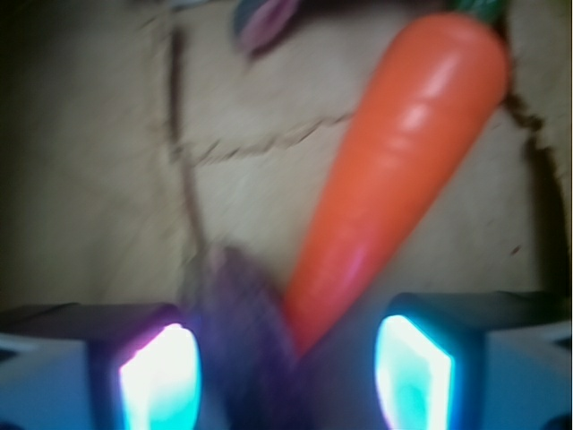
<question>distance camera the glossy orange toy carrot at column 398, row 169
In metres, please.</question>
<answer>Somewhere near 0.065 metres.</answer>
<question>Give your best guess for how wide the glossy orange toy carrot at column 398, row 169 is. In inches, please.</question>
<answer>Approximately 1.0 inches.</answer>
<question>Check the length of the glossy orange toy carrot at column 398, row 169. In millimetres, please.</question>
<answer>About 80 millimetres.</answer>
